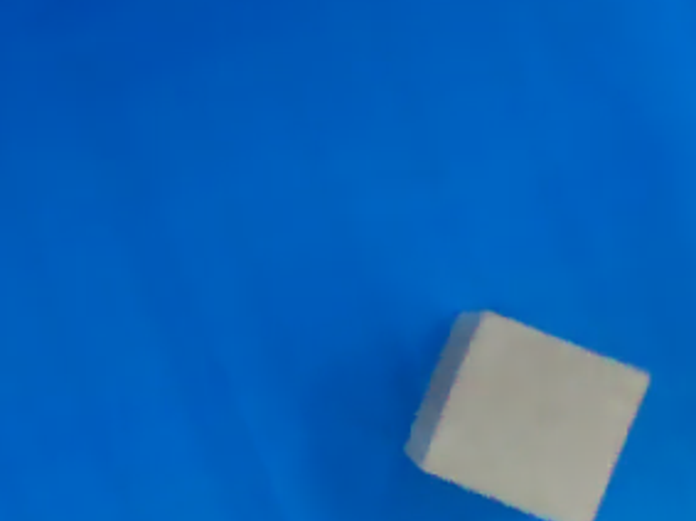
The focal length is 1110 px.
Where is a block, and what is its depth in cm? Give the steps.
Pixel: (529, 401)
Endpoints: (493, 497), (557, 337)
Span in pixels = sqrt((557 - 493)^2 + (497 - 337)^2) = 172 px
True span: about 5.8 cm
Distance = focal length * true span / span in pixels = 1110 * 5.8 / 172 = 37.4 cm
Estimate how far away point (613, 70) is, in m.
0.428
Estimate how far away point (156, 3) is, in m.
0.440
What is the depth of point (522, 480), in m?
0.372
